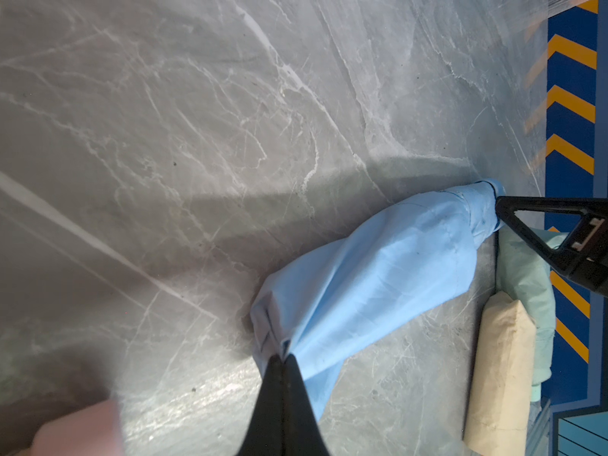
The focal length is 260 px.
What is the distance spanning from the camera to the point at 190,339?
12.3cm

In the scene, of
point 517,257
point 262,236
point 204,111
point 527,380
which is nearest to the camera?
point 204,111

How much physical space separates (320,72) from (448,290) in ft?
0.511

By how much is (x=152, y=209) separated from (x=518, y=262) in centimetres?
40.2

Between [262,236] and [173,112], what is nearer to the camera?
[173,112]

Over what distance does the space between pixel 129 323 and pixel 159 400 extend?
0.039 m

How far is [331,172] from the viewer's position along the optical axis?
6.90 inches

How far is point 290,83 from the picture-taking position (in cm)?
15.2

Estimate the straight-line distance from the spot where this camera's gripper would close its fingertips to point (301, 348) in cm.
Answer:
1.3

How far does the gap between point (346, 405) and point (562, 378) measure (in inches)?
24.78

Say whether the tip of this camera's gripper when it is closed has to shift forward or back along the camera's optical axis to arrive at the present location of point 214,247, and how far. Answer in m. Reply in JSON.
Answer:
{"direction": "forward", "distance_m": 0.032}

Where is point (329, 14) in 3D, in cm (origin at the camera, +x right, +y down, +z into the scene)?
(1.6, -13.2, 16.8)

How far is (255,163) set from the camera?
0.141 meters

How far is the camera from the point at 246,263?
0.140 m

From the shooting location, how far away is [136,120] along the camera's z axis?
0.105 m

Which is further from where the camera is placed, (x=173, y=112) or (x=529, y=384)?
(x=529, y=384)

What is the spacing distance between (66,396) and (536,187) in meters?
0.618

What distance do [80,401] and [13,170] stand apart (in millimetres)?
88

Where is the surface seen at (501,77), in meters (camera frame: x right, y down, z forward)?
(0.251, -0.181, 0.347)

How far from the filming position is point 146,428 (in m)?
0.113

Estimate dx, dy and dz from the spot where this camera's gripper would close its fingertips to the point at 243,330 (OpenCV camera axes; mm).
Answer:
(-26, 4, 45)

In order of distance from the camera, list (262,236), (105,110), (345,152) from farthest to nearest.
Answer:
(345,152)
(262,236)
(105,110)

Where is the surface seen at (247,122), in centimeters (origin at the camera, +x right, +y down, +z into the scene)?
(-3.2, -5.4, 13.6)

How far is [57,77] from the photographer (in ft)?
0.289

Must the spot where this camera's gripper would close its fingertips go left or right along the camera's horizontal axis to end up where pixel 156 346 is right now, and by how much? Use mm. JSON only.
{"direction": "left", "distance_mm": 61}

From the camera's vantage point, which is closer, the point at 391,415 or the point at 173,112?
the point at 173,112

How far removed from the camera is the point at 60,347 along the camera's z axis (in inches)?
3.65
